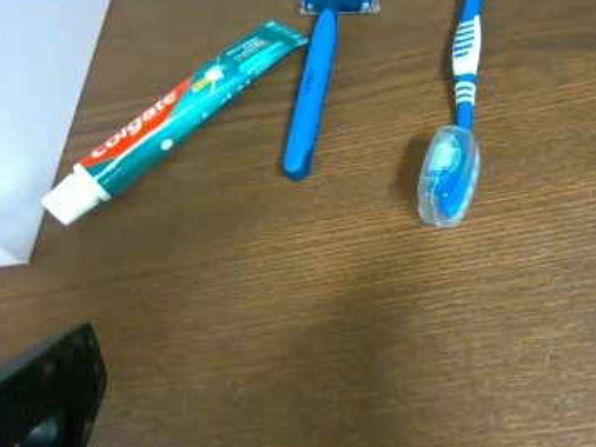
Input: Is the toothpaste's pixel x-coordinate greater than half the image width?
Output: no
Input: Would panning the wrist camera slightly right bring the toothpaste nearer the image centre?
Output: no
